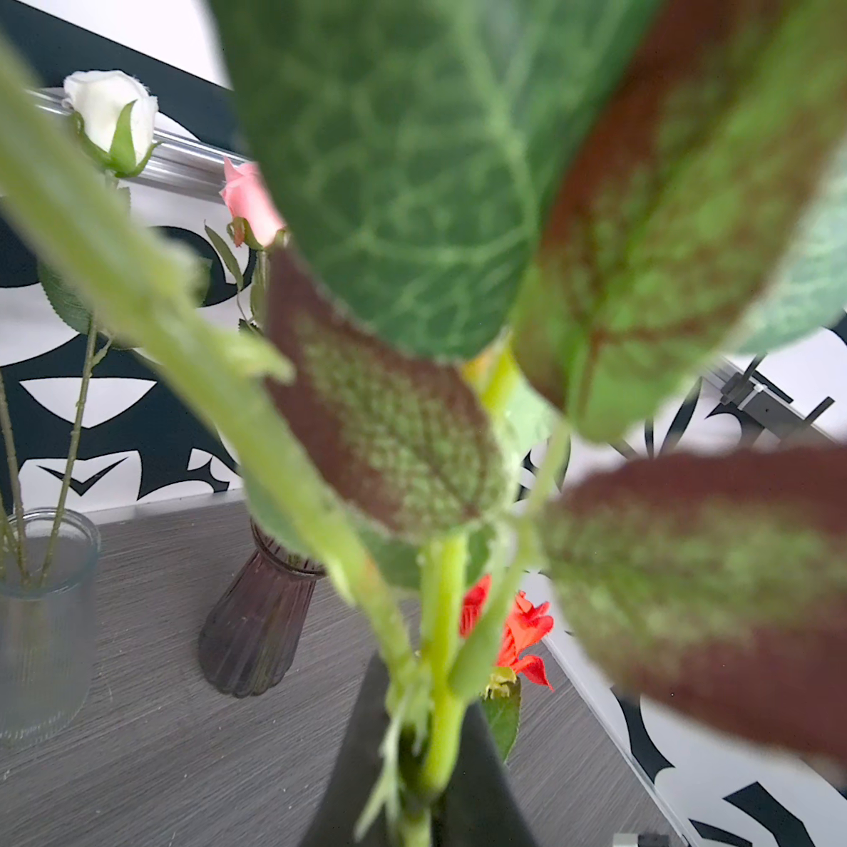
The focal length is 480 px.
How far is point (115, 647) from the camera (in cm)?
48.3
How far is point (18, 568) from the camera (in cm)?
32.3
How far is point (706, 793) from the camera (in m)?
0.65
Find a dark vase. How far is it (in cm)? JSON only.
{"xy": [249, 634], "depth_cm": 45.8}
